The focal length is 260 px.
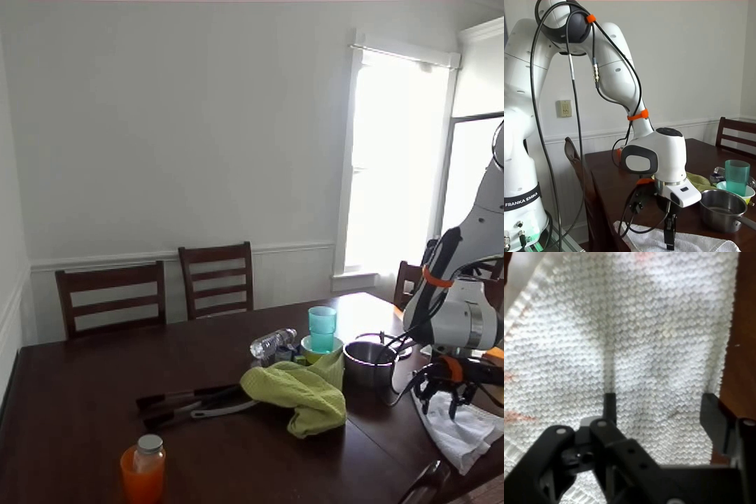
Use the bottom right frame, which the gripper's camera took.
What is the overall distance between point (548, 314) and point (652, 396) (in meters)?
0.08

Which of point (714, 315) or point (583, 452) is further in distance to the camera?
point (714, 315)

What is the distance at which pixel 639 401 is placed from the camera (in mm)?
170

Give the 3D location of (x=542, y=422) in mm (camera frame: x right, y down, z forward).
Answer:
(-58, 30, 168)

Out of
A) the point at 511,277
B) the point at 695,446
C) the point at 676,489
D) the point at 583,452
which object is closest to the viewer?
the point at 676,489

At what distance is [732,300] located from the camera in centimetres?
15.4

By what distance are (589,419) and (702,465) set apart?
0.287ft

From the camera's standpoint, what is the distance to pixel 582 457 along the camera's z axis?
4.49 inches

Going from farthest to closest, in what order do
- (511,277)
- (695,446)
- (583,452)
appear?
(695,446), (511,277), (583,452)

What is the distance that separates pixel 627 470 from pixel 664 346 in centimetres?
9.0

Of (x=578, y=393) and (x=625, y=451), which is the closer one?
(x=625, y=451)

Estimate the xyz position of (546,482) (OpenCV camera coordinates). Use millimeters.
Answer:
(-29, 37, 88)

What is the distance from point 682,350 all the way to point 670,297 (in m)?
0.03

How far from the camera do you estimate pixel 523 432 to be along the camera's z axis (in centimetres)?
17.0

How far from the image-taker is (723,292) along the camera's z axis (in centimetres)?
15.0

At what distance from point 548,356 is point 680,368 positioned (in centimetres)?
8.2

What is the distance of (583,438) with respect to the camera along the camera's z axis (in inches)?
4.66

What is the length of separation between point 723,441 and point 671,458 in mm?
58

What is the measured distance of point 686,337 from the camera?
156mm

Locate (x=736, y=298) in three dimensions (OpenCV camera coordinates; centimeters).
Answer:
(6.5, -4.9, 16.2)

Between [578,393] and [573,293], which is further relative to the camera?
[578,393]

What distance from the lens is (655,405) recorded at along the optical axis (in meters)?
0.17

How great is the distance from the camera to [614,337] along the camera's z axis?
0.15m
